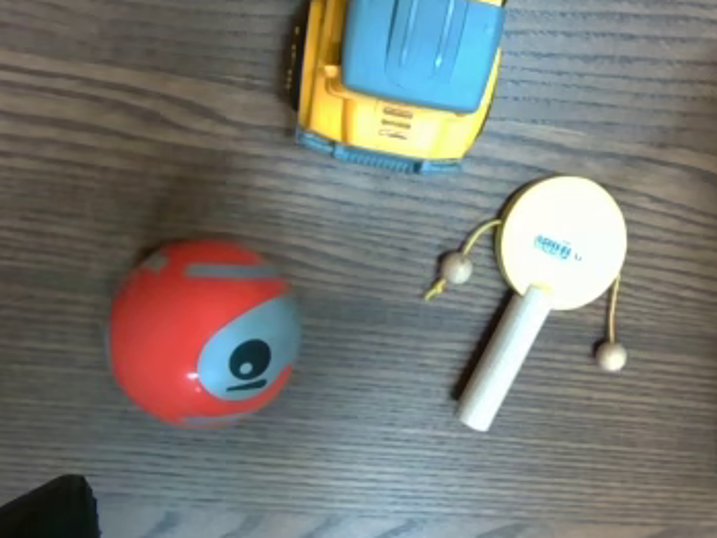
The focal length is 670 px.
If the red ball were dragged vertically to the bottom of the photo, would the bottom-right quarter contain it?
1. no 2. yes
1
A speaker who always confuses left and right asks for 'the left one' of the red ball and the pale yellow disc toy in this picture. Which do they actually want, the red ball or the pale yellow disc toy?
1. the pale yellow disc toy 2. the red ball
1
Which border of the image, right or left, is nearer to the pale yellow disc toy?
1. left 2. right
2
